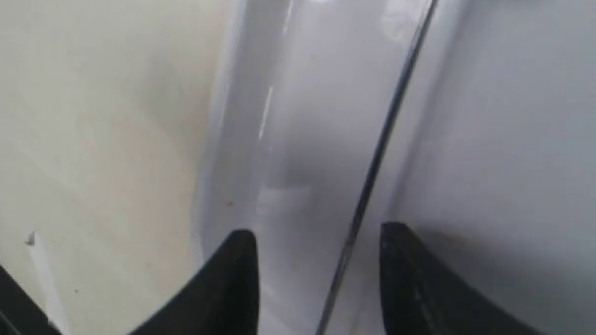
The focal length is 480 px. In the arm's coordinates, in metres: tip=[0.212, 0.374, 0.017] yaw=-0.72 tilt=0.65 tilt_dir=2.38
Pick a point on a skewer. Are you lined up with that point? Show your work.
Skewer: pixel (375, 163)
Where the gripper would land, going straight down: (369, 230)
Gap right in the image: about -0.001 m
Gap up in the image: about 0.021 m
Image right, in the arm's axes = (cos(yaw), sin(yaw)) = (cos(-0.72), sin(-0.72)) = (0.752, -0.659)
Image up, in the arm's axes = (-sin(yaw), cos(yaw)) = (0.659, 0.752)
Move = gap right * image right + gap up * image up = -0.001 * (0.752, -0.659) + 0.021 * (0.659, 0.752) = (0.013, 0.016) m
New position = tip + move = (0.212, 0.374) + (0.013, 0.016) = (0.225, 0.390) m
Distance to move = sqrt(0.013^2 + 0.016^2) = 0.021 m
Lined up (within 0.02 m)? 0.021 >= 0.02, so no
